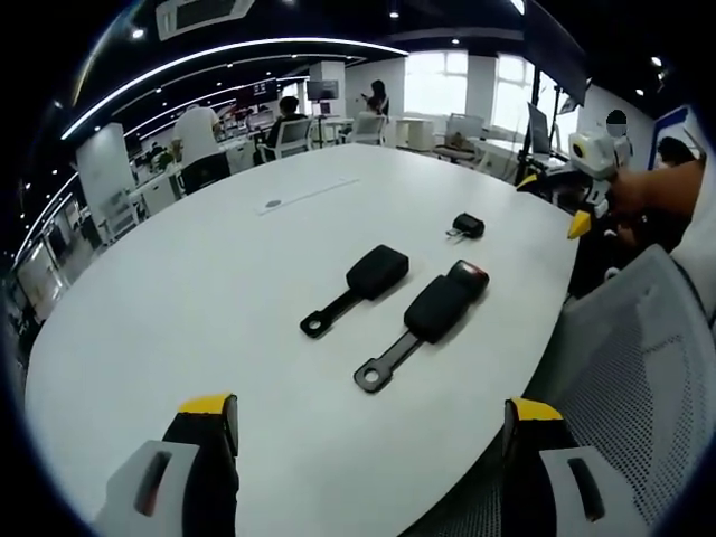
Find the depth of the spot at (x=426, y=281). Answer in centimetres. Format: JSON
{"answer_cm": 30.9}
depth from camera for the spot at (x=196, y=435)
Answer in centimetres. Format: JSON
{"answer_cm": 5.7}
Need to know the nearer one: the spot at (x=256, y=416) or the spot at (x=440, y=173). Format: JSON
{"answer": "spot at (x=256, y=416)"}
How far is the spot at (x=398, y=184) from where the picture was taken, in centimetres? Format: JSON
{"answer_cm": 58.3}
